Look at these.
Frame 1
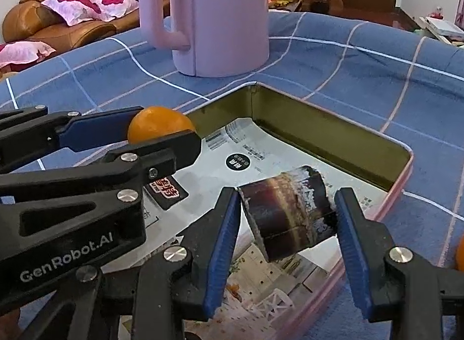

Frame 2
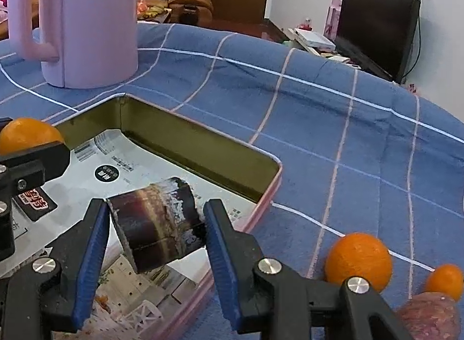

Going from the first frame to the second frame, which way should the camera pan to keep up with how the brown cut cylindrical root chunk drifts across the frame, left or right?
left
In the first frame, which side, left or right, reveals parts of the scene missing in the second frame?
left
